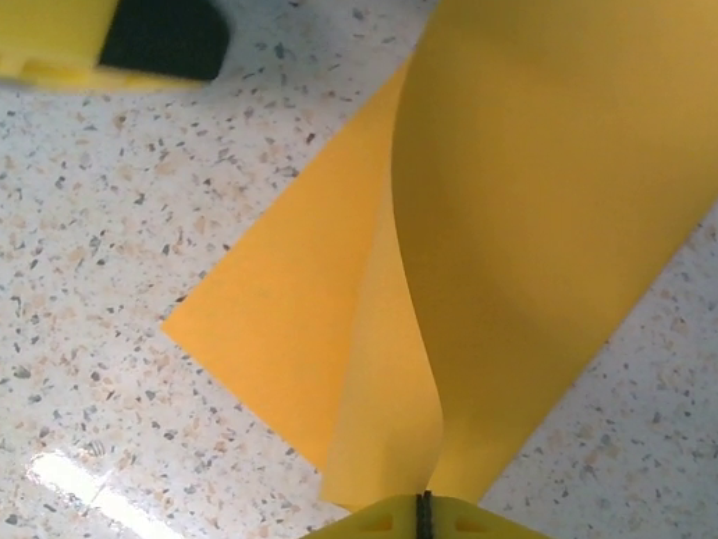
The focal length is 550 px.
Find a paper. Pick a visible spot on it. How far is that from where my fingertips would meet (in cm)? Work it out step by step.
Where the fingertips would meet: pixel (426, 527), depth ≈ 9.3 cm
Paper: pixel (426, 290), depth ≈ 15.5 cm
Forward = object depth - fingertip depth = 15.5 - 9.3 = 6.2 cm
Right of the fingertips ≈ 0.1 cm
Down from the fingertips ≈ -4.4 cm
Distance = sqrt(forward^2 + right^2 + down^2) = sqrt(6.2^2 + 0.1^2 + (-4.4)^2) = 7.6 cm
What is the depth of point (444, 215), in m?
0.157
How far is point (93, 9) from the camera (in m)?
0.095
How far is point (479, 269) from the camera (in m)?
0.156
